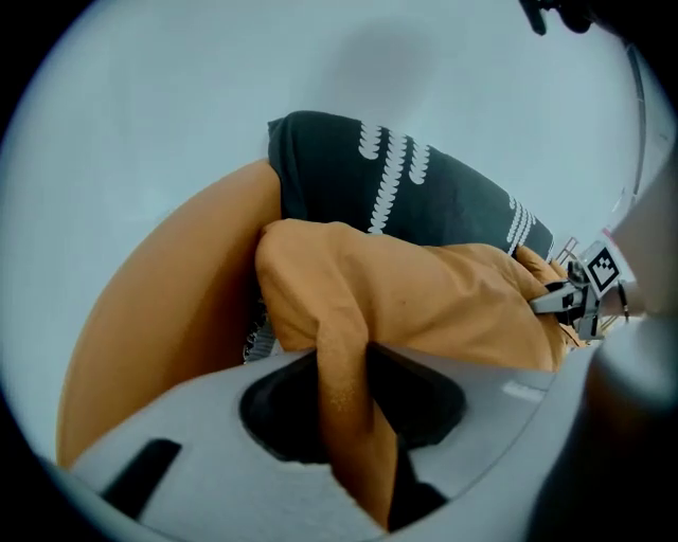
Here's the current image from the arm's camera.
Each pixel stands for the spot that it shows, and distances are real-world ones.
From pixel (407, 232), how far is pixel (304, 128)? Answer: 35 cm
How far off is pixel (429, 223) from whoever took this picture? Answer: 41 cm
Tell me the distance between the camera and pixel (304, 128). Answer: 26 cm
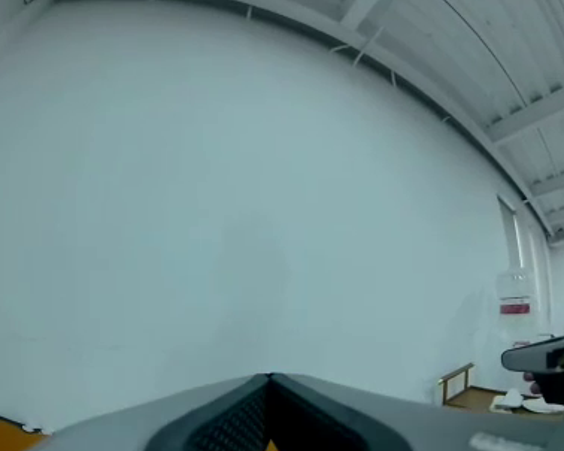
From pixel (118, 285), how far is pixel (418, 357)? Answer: 121 cm
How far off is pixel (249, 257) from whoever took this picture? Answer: 68 cm
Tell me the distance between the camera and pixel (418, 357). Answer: 84 cm
